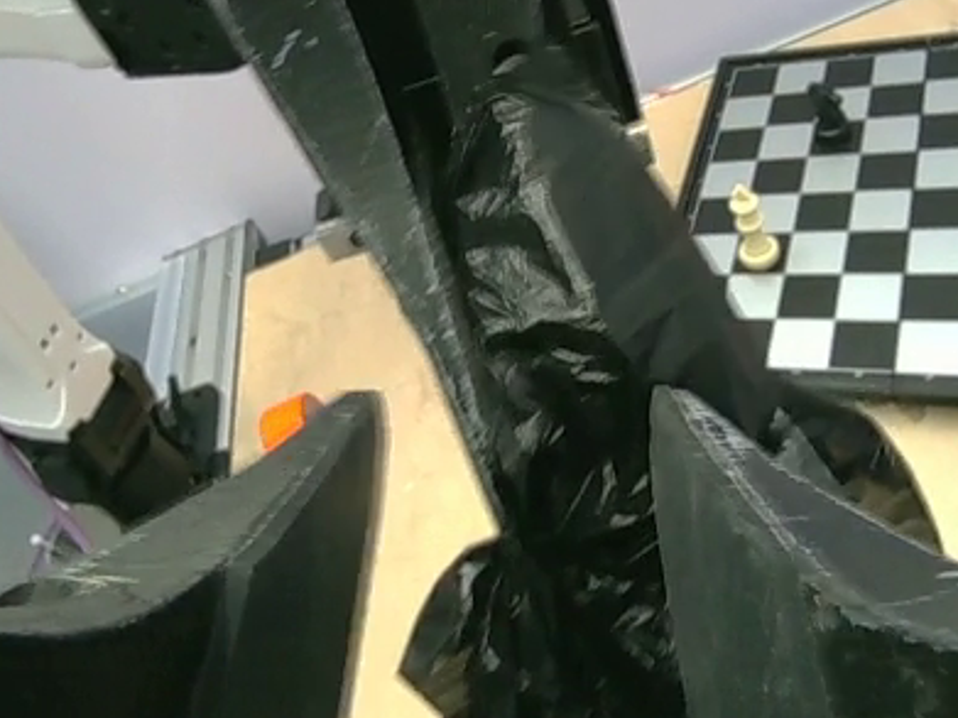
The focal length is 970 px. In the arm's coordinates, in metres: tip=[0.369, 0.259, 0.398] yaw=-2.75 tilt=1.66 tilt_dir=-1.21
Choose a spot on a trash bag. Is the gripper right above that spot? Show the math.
Trash bag: pixel (542, 657)
Where the gripper would land: (537, 450)
Gap right in the picture: about -0.007 m
Gap up in the picture: about -0.023 m
Picture right, in the arm's axes = (cos(yaw), sin(yaw)) = (cos(-2.75), sin(-2.75)) = (-0.924, -0.382)
Picture up, in the arm's axes = (-sin(yaw), cos(yaw)) = (0.382, -0.924)
Move = gap right * picture right + gap up * picture up = -0.007 * (-0.924, -0.382) + (-0.023) * (0.382, -0.924) = (-0.002, 0.024) m
Target = tip + move = (0.369, 0.259) + (-0.002, 0.024) = (0.367, 0.283) m
Length of the move = sqrt((-0.002)^2 + 0.024^2) = 0.024 m
Lined up (within 0.02 m)? 0.024 >= 0.02, so no
